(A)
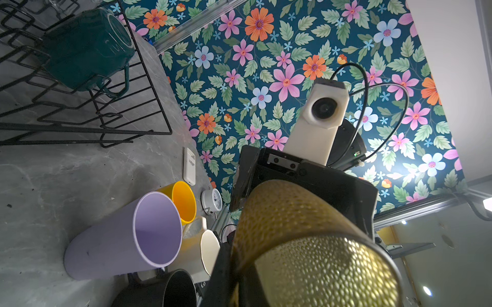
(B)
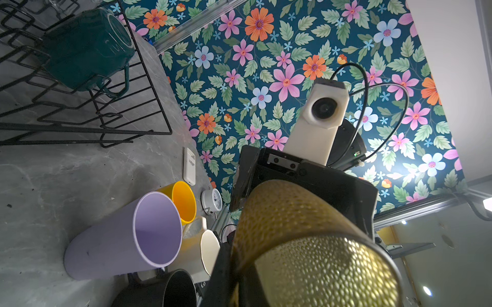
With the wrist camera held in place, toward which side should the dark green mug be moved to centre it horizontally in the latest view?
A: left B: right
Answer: B
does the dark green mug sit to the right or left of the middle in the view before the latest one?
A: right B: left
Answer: B
